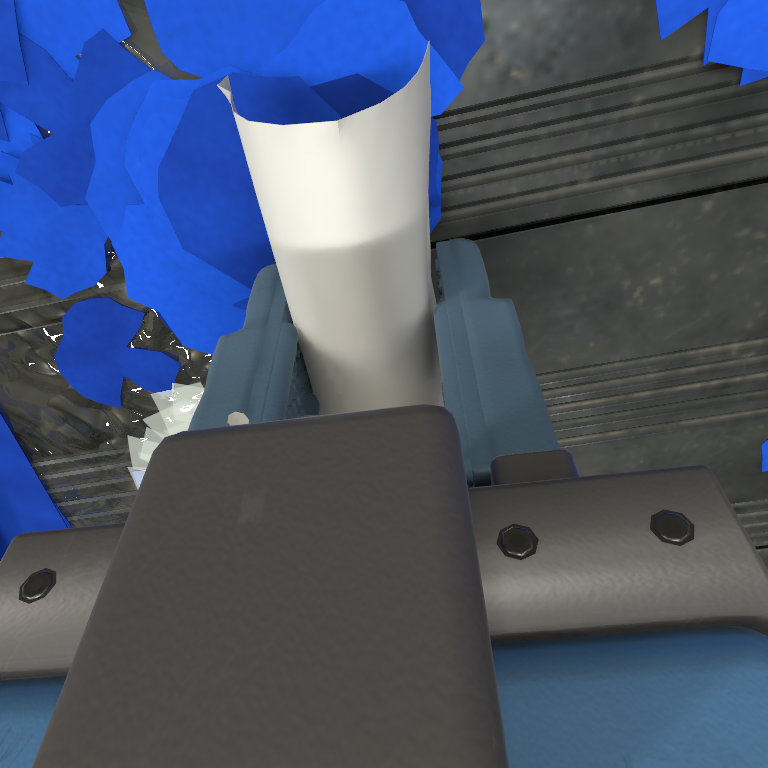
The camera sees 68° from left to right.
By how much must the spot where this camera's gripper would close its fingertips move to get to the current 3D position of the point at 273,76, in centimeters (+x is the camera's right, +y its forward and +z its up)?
(-3.0, 1.2, 6.7)

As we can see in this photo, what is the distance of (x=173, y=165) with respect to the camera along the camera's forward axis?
17.9cm

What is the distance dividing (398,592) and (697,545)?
0.134 ft

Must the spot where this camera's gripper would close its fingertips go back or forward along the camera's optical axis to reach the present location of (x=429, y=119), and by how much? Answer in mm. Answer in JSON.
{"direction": "back", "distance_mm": 28}

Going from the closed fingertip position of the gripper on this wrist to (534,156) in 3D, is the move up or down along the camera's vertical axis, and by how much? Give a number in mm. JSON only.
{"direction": "up", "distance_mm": 48}

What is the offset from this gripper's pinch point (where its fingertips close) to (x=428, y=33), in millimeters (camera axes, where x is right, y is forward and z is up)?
(16, 7, 76)

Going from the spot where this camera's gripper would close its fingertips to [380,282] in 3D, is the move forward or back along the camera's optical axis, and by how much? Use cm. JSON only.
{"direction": "back", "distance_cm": 4.4}

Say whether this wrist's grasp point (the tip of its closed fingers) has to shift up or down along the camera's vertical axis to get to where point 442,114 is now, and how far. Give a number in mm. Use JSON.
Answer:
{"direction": "up", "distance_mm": 59}

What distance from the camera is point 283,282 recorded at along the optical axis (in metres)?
0.123

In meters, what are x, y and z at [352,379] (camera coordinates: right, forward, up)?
(-0.007, 0.128, 0.001)

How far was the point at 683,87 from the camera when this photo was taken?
0.171m

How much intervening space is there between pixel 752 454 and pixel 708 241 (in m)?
0.109

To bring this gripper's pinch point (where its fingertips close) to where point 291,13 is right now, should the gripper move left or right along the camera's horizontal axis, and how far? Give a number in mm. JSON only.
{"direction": "left", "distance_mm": 23}

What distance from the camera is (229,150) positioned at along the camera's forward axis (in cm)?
17.7

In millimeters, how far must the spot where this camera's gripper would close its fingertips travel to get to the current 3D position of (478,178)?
63

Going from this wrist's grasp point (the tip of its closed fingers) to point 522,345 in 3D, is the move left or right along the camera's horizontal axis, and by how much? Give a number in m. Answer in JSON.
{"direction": "right", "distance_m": 0.030}

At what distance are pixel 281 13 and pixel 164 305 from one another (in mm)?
103

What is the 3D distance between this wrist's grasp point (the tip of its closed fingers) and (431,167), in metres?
0.055

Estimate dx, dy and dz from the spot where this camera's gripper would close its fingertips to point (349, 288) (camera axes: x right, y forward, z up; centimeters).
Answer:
(-0.4, -4.5, -0.5)

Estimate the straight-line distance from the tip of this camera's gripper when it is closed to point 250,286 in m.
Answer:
0.063
